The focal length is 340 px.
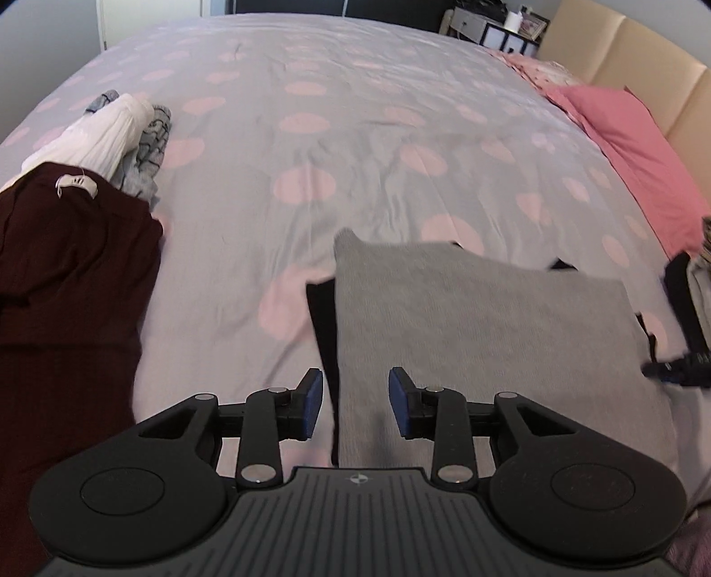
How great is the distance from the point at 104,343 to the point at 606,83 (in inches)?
66.69

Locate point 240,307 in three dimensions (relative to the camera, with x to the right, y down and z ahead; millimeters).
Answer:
(-92, 15, 257)

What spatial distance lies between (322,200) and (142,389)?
0.813ft

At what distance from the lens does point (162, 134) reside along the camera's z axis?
14.01 inches

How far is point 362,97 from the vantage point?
0.528 meters

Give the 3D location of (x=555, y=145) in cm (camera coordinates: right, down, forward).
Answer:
(44.9, -32.4, 60.7)

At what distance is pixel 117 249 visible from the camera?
23.3cm

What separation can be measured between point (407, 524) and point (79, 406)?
245 millimetres

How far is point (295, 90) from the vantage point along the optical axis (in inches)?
20.01

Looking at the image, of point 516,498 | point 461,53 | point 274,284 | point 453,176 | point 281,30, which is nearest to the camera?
point 516,498

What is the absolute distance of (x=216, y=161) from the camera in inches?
14.05

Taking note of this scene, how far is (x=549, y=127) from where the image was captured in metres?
0.670

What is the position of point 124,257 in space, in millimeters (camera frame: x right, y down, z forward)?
(-193, -27, 231)

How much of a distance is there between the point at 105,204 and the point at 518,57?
152.9 cm

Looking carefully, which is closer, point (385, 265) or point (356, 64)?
point (385, 265)

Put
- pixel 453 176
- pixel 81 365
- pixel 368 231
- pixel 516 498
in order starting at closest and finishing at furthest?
pixel 516 498, pixel 81 365, pixel 368 231, pixel 453 176

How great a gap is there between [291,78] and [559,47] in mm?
1475

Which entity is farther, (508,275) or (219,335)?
(508,275)

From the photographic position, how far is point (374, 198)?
14.14 inches

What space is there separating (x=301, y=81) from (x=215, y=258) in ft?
1.456

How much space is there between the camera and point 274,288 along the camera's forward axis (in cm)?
27.2

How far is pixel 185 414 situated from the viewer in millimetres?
82
